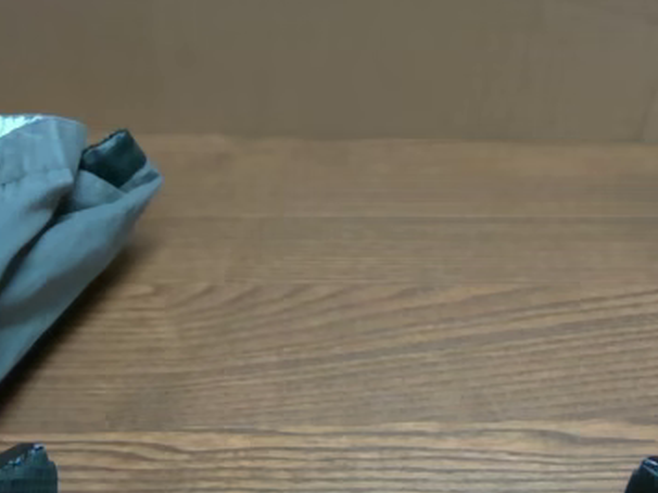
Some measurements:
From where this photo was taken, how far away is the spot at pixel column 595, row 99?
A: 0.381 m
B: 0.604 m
B

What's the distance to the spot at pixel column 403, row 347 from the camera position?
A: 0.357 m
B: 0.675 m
A

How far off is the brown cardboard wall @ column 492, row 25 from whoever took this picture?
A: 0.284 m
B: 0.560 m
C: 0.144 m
B

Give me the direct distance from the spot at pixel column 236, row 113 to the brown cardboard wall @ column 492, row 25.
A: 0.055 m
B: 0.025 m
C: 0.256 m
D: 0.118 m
C

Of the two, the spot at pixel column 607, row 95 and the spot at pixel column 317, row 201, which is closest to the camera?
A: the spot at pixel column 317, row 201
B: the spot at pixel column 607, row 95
A

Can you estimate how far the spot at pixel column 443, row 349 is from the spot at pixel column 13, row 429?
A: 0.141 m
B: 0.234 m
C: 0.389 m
B

